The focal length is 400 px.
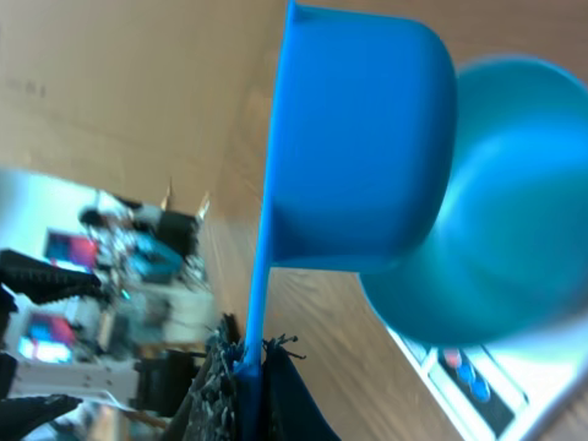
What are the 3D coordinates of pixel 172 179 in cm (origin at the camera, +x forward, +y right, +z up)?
(99.5, -31.3, 10.5)

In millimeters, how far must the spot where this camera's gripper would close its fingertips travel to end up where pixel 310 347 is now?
422

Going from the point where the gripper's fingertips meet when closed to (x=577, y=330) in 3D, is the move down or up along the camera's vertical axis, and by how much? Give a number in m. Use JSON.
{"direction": "down", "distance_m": 0.027}

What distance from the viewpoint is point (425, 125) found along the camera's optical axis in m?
0.104

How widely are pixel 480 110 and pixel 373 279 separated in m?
0.131

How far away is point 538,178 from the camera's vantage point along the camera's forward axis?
0.257 m

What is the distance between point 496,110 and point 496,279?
10.8 centimetres

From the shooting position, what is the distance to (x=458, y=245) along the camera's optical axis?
11.80 inches

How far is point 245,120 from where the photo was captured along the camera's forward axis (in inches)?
37.35

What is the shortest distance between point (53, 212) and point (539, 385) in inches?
154.06

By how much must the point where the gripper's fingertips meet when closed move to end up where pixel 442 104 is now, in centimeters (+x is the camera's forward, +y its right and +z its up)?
(1.2, 4.7, 6.4)

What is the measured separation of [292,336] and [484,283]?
12.48 inches

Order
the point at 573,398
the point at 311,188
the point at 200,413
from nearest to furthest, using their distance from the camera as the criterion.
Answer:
the point at 200,413 < the point at 311,188 < the point at 573,398

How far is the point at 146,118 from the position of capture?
88.8 centimetres

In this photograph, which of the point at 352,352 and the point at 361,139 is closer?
the point at 361,139

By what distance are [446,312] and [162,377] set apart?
411 mm

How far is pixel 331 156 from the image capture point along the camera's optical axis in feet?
0.327

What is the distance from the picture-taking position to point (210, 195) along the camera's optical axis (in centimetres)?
106.6

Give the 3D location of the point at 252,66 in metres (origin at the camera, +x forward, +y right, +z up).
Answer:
(0.937, -0.099, 0.366)

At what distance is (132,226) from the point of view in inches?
143.52

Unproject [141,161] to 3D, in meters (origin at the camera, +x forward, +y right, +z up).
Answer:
(0.934, -0.370, 0.144)

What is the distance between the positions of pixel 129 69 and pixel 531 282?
83.4 cm

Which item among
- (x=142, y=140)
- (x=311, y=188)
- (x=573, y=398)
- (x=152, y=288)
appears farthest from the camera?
(x=152, y=288)

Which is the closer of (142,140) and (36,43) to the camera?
(36,43)

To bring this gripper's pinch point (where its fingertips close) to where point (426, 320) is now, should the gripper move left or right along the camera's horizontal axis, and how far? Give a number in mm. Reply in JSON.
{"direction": "right", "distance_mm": 91}

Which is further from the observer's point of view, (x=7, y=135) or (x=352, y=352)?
(x=7, y=135)

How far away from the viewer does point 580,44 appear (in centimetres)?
29.7
